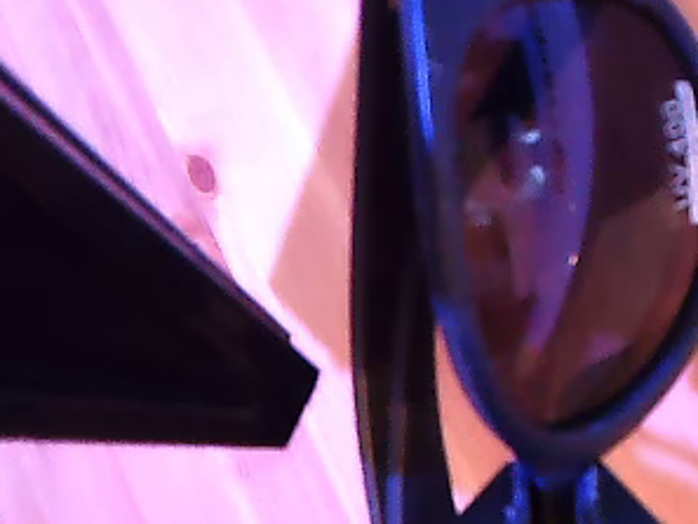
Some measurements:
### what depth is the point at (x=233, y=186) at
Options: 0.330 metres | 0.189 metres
0.330 metres

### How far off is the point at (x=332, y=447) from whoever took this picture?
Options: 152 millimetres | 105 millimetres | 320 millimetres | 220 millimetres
320 millimetres

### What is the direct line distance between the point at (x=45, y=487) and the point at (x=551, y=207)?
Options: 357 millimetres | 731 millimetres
357 millimetres

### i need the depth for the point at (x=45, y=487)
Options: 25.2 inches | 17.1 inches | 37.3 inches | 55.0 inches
17.1 inches

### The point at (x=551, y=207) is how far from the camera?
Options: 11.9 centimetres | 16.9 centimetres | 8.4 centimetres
11.9 centimetres

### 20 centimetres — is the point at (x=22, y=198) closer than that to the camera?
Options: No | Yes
Yes

